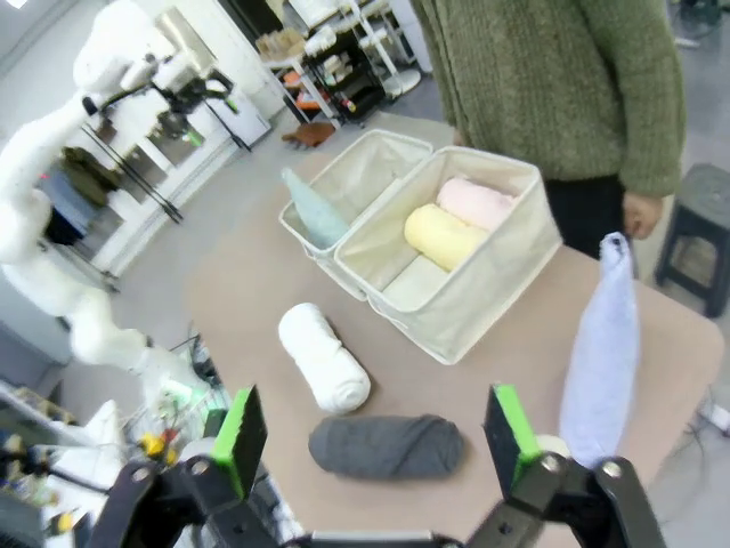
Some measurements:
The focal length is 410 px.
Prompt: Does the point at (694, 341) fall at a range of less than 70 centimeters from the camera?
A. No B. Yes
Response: B. Yes

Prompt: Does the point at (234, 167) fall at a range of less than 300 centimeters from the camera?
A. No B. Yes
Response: A. No

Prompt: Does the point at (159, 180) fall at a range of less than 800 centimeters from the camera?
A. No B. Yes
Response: B. Yes

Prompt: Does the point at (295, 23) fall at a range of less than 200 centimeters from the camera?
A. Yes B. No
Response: B. No

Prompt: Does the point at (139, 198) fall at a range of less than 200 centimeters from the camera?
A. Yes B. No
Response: B. No

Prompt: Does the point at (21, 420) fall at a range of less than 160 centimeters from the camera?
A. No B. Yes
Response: B. Yes

